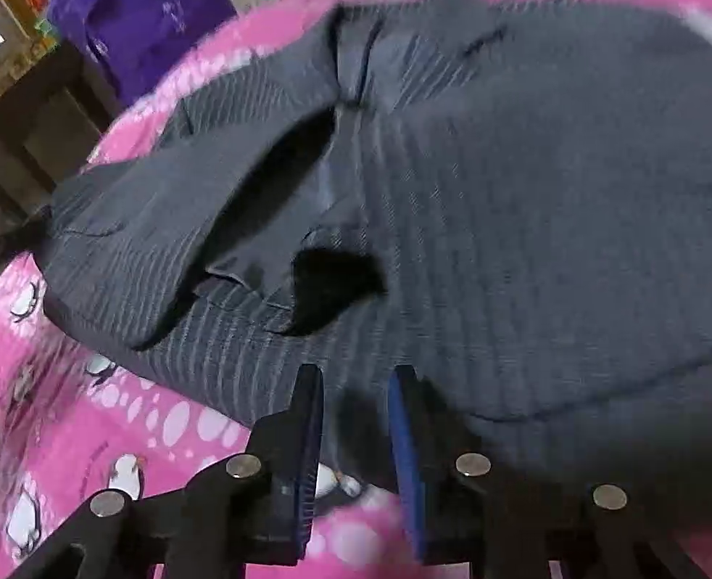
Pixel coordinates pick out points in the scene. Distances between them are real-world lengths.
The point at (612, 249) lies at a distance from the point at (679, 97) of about 9.5 centimeters.
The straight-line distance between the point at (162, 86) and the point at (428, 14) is 34.6 centimeters.
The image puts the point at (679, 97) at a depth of 14.3 centimeters.
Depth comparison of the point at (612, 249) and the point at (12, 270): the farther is the point at (12, 270).
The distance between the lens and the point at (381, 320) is 14.6 centimeters.
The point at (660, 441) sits 10.1 centimeters from the camera.
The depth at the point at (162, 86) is 45.3 centimeters.
